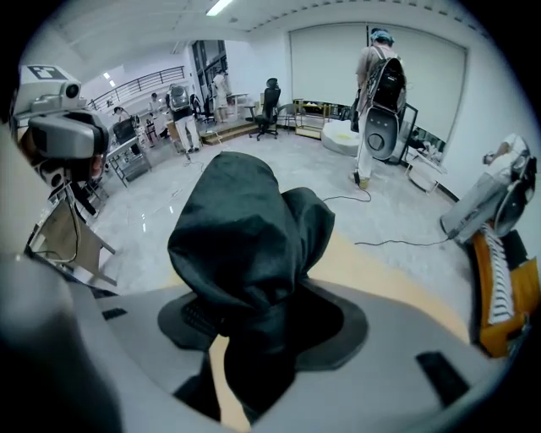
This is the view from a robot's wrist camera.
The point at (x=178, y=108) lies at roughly 1.6 m from the camera.
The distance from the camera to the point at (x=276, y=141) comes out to 2.2 m.
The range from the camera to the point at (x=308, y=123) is 2.4 m.
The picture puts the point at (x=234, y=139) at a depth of 2.6 m.
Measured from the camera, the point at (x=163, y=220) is 1.1 m away.
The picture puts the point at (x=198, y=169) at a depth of 1.7 m.
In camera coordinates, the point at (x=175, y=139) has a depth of 2.2 m.
